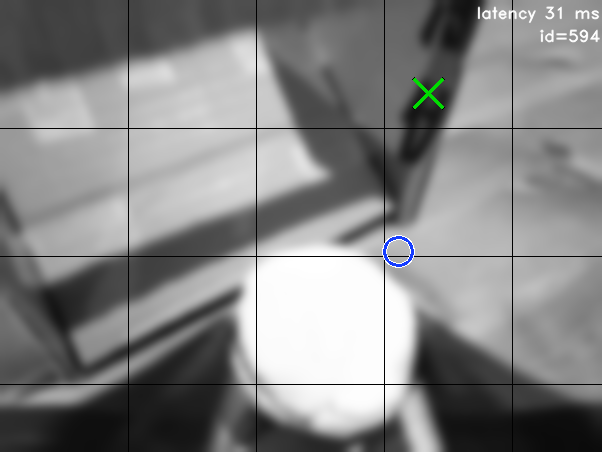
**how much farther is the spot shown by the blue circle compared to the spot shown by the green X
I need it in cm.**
3.5 cm

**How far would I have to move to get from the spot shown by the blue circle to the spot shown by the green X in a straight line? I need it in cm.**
6.8 cm

